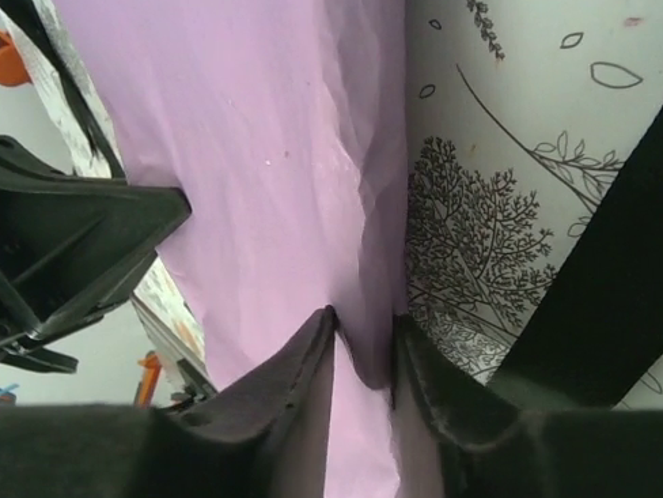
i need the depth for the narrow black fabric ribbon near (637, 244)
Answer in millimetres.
~91 millimetres.
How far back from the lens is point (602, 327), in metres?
~0.105 metres.
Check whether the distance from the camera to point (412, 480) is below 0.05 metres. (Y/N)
N.
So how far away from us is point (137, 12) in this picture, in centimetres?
~19.1 centimetres.
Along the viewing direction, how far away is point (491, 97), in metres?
~0.104 metres.
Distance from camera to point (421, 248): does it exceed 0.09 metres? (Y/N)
Y.
